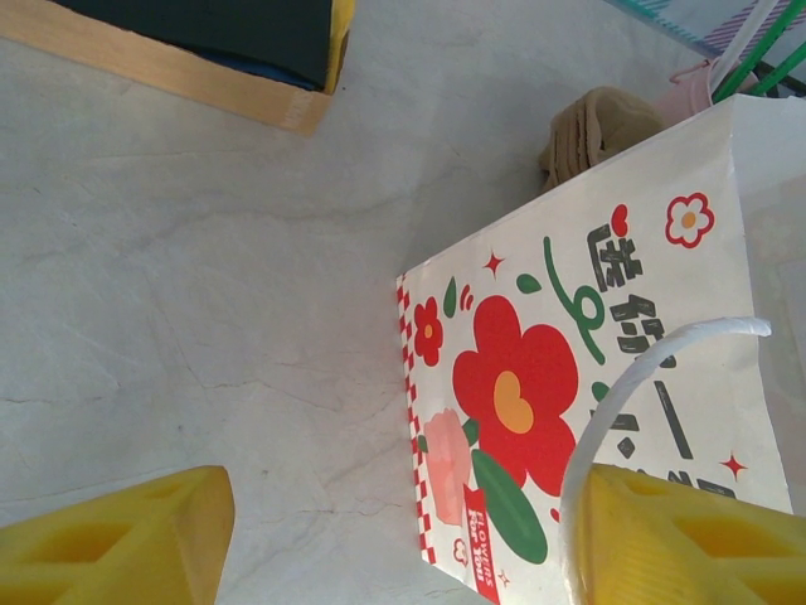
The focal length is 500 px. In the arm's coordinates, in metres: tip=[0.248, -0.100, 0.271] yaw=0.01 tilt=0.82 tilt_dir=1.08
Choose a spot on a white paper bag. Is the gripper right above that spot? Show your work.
White paper bag: pixel (527, 315)
Going straight down, the gripper lands at: (216, 446)
Gap right in the picture ≈ 0.121 m
Gap up in the picture ≈ 0.065 m
Picture right, in the arm's axes = (cos(yaw), sin(yaw)) = (cos(0.01), sin(0.01)) = (1.000, 0.010)
Picture up, in the arm's axes = (-sin(yaw), cos(yaw)) = (-0.010, 1.000)
Move = gap right × picture right + gap up × picture up = 0.121 × (1.000, 0.010) + 0.065 × (-0.010, 1.000) = (0.120, 0.066) m
Goal = tip + move = (0.248, -0.100) + (0.120, 0.066) = (0.368, -0.034) m
Distance to move = √(0.120² + 0.066²) = 0.137 m
Lined up (within 0.02 m)? 0.137 ≥ 0.02, so no
